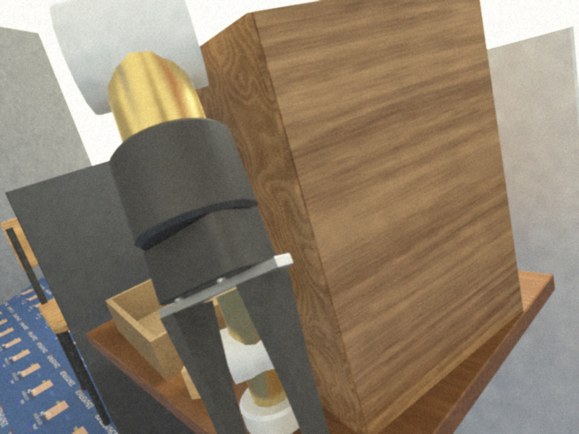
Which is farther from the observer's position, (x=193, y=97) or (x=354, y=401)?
(x=354, y=401)

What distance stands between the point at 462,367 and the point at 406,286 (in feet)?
0.507

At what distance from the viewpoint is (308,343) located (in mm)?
505

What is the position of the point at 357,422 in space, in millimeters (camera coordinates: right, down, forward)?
(76, 230, 476)

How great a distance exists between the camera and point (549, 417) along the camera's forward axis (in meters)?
0.967

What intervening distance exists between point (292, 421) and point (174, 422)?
879 mm

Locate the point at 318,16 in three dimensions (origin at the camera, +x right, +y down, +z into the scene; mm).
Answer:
(27, -183, 389)

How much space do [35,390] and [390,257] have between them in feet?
7.558

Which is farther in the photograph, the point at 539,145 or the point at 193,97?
the point at 539,145

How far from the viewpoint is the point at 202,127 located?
0.227 metres

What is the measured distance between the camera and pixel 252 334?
48.7 centimetres

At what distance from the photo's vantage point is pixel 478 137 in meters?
0.527

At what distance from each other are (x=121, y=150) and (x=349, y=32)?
275 millimetres

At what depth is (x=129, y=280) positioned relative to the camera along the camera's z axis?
1140mm

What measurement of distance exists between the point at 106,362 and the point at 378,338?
894 millimetres

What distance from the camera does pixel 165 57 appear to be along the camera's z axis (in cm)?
24.4

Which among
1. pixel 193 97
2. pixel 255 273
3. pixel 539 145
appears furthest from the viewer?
pixel 539 145

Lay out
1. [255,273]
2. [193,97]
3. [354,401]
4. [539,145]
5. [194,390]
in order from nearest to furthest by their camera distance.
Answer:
[255,273], [193,97], [354,401], [194,390], [539,145]

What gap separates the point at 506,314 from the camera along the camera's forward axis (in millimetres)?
596

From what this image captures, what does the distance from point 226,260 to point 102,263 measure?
39.21 inches

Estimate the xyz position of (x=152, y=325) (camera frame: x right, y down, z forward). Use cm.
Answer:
(-29.1, 23.1, 90.4)

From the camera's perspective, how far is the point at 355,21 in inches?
16.19

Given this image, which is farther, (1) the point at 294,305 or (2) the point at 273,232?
(2) the point at 273,232
